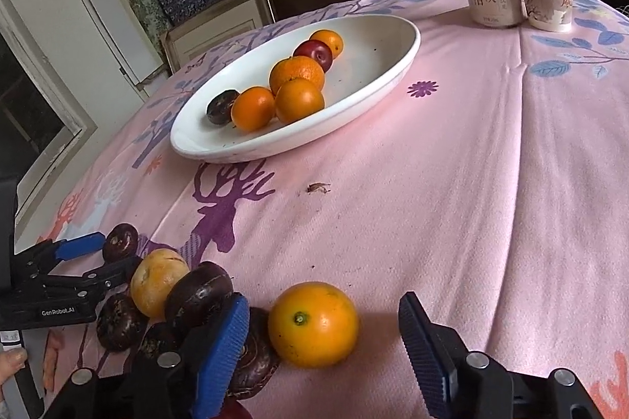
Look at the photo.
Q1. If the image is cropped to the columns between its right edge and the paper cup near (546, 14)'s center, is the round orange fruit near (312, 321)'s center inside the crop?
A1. No.

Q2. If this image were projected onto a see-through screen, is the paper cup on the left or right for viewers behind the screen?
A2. Left.

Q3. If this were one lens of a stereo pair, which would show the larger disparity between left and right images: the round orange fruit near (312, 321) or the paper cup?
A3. The round orange fruit.

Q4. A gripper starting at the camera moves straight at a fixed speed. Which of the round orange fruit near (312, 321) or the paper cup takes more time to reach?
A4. The paper cup.

